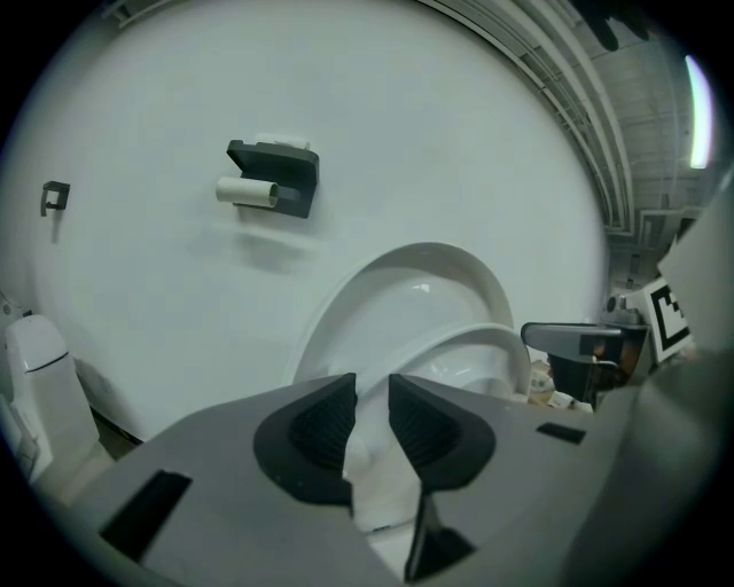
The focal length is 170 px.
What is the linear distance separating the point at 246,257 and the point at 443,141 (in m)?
0.585

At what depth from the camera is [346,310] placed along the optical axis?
0.177m

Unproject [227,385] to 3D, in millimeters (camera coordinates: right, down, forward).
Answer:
(-353, 233, 329)

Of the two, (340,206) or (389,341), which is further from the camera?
(340,206)

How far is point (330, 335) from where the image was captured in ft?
0.553

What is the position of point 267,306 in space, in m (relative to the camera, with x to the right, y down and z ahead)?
(-0.215, 0.030, 0.335)

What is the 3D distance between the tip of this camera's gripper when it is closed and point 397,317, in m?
0.099

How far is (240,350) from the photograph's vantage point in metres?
0.329

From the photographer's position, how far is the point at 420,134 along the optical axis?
355 millimetres

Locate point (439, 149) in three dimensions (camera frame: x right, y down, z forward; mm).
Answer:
(192, -393, 376)

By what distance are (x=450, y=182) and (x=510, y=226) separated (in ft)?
0.975

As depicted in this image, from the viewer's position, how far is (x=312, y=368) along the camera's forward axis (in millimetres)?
154

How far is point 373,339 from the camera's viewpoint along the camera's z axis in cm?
19.2

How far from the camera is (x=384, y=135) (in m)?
0.335

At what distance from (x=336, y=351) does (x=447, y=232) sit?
0.406 metres

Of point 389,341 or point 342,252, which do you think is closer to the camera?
point 389,341

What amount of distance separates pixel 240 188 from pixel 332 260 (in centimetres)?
21.3

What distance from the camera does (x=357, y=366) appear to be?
184 mm

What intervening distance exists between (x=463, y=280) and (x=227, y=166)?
512mm

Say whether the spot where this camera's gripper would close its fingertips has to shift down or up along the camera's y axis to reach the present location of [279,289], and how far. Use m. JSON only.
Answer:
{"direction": "up", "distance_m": 0.060}

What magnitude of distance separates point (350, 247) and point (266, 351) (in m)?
0.299

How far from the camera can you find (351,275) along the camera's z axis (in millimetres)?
150

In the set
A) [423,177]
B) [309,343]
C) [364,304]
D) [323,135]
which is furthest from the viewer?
[423,177]

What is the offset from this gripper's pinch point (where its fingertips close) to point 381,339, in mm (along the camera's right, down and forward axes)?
(6, 1, 85)

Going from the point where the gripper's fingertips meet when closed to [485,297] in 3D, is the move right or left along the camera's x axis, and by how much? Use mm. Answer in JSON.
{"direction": "right", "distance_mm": 178}

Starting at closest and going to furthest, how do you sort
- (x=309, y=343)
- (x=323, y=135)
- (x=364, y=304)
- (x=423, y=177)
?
(x=309, y=343) → (x=364, y=304) → (x=323, y=135) → (x=423, y=177)

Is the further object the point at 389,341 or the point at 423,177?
the point at 423,177
